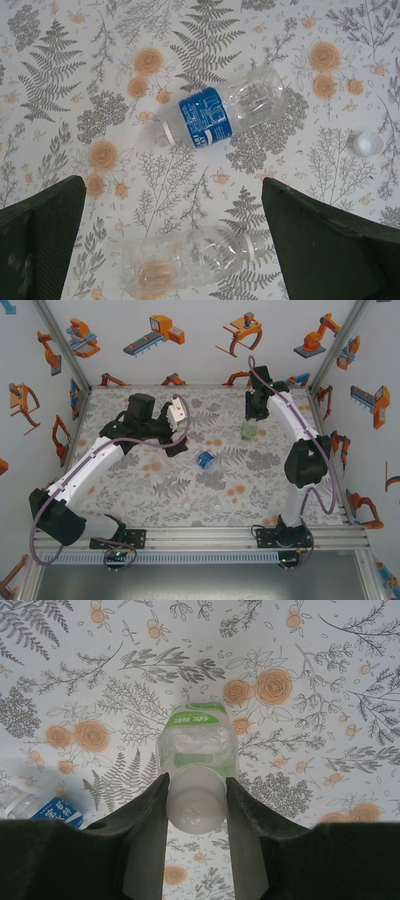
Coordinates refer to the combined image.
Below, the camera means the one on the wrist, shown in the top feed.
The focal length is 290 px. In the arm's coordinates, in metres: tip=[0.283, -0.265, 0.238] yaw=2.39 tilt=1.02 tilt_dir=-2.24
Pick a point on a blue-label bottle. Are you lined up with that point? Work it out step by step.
Blue-label bottle: pixel (223, 113)
Spot straight below the gripper: (195, 186)
Offset right in the picture ≈ 0.036 m
Offset up in the picture ≈ 0.082 m
Picture right, in the arm's axes = (cos(yaw), sin(yaw)) = (cos(2.39), sin(2.39)) = (-0.731, 0.683)
Picture up, in the arm's axes = (-sin(yaw), cos(yaw)) = (-0.683, -0.731)
Move = offset right × picture right + offset up × picture up = 0.036 × (-0.731, 0.683) + 0.082 × (-0.683, -0.731) = (-0.082, -0.035) m
New position = tip + move = (0.283, -0.265) + (-0.082, -0.035) = (0.201, -0.300) m
Distance to move = √((-0.082)² + (-0.035)²) = 0.089 m
Lined up (within 0.02 m)? 0.089 ≥ 0.02, so no
